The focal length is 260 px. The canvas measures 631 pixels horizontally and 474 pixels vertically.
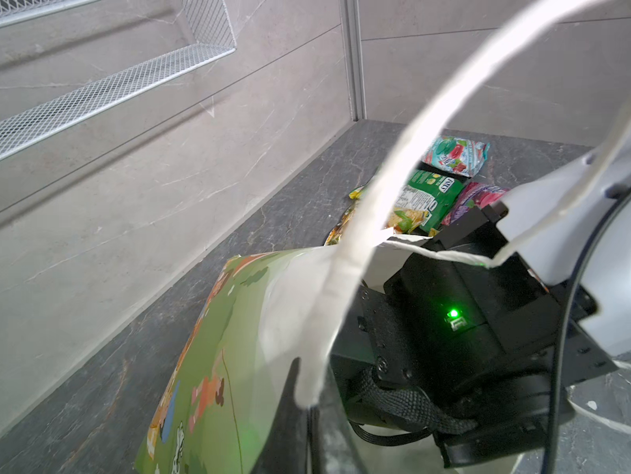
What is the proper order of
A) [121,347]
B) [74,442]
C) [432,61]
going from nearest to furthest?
[74,442], [121,347], [432,61]

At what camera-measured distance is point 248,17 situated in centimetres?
47.3

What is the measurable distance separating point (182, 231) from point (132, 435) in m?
0.30

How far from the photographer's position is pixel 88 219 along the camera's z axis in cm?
39.0

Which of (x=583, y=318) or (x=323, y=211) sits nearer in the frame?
(x=583, y=318)

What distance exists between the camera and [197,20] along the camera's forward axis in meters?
0.38

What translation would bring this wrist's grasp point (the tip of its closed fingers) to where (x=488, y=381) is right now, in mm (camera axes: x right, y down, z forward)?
(77, 12, 22)

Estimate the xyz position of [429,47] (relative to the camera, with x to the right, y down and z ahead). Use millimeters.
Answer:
(270, -421, 612)

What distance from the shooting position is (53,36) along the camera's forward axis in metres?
0.30

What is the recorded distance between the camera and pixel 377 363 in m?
0.12

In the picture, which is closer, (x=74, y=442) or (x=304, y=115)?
(x=74, y=442)

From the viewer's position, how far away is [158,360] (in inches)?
15.49

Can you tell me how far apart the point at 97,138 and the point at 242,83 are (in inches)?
10.46

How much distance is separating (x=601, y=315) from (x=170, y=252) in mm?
555

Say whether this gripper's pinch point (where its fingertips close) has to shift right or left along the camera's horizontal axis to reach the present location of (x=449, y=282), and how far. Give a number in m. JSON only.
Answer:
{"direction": "right", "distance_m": 0.070}

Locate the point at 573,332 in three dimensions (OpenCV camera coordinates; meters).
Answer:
(0.098, 0.034, 0.104)

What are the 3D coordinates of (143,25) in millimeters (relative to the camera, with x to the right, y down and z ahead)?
(-248, -286, 364)

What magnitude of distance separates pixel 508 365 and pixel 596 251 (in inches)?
2.03

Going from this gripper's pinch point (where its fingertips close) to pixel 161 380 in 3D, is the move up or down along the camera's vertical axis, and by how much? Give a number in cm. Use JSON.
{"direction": "down", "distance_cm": 13.9}

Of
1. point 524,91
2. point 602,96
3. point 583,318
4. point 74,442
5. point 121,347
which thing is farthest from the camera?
point 524,91

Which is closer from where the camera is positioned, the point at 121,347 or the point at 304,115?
the point at 121,347

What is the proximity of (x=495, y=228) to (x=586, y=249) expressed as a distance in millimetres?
36

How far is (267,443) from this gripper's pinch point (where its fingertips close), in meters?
0.04

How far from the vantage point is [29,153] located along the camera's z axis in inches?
12.69

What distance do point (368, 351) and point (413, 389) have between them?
0.03 metres

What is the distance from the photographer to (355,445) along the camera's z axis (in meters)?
0.07

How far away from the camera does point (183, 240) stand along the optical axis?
1.688 feet
